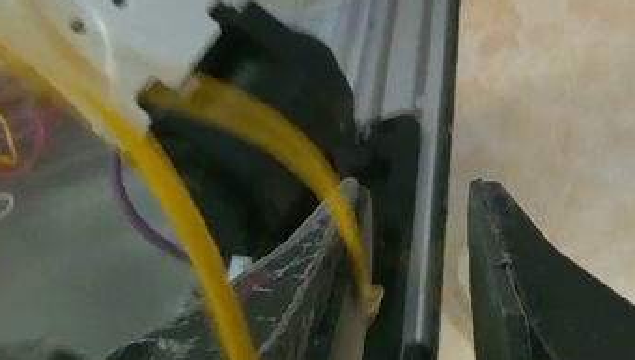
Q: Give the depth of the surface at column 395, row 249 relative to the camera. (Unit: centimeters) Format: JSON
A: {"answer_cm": 41.8}
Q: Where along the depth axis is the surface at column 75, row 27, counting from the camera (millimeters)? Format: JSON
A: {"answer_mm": 319}
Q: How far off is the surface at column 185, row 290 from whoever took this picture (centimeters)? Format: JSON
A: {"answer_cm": 49.6}
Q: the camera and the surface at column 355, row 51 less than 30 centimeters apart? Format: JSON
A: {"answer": false}
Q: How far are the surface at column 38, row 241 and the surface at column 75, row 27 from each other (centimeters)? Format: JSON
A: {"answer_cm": 32.8}
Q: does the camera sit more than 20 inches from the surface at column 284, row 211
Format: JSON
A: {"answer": false}
